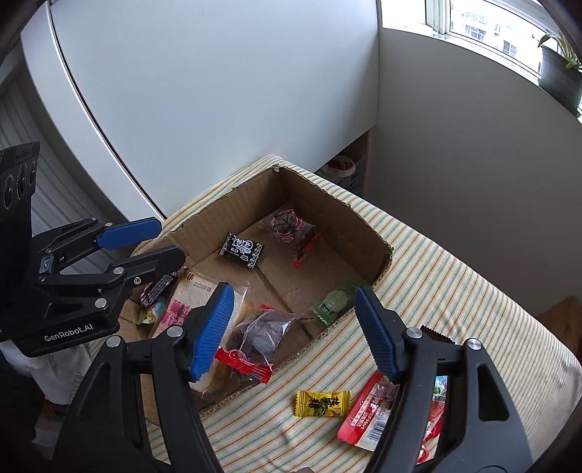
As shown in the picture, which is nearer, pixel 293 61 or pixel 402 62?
pixel 293 61

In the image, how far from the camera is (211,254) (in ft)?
0.856

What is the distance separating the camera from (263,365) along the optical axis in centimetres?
12.8

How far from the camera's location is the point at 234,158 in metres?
0.334

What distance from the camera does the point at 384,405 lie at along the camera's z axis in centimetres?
13.8

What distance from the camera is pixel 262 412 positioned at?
15.2cm

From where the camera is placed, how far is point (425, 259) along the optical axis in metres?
0.215

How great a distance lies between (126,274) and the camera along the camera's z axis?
0.101 metres

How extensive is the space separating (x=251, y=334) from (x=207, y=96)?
0.280m

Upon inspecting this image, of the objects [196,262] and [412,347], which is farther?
[196,262]

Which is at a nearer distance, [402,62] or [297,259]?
[297,259]

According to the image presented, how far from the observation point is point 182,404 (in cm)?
4.1

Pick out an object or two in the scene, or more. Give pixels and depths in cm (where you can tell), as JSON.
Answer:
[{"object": "green packet", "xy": [333, 304], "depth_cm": 19.7}, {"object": "open cardboard box", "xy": [378, 247], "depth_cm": 17.6}, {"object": "black wrapped snack", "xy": [241, 250], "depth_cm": 24.6}, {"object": "bagged bread slice", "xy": [189, 302]}, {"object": "red-and-white packet", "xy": [367, 415], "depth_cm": 13.4}, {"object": "yellow candy", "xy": [322, 403], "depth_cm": 14.8}]

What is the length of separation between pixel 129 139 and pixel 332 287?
28.3 cm

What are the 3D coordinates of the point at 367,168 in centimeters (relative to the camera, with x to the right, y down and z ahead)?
(27.6, -22.4, 76.8)

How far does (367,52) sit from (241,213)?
0.500 meters

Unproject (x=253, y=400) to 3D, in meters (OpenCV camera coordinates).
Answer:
(-0.035, 0.157, 0.160)

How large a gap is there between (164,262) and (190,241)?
11.0 centimetres
